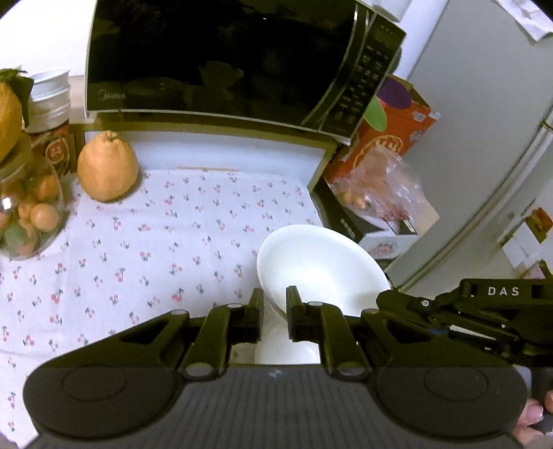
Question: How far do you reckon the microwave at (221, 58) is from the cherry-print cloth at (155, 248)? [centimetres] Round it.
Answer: 25

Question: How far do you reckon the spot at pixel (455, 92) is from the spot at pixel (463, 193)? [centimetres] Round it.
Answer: 30

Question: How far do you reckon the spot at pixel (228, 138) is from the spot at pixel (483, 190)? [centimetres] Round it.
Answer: 64

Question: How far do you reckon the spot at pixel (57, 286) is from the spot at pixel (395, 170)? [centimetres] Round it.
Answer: 72

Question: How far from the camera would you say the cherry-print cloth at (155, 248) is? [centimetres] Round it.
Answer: 30

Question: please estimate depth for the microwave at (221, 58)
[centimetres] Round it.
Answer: 26

